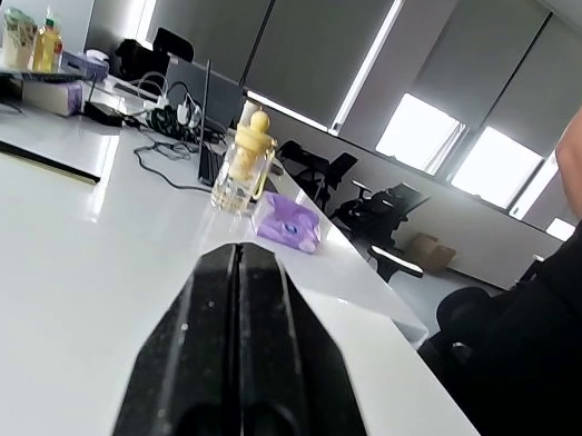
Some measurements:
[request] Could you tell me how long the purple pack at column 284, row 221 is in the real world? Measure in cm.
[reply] ~13 cm
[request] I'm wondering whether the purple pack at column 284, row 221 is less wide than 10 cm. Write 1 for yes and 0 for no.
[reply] 1
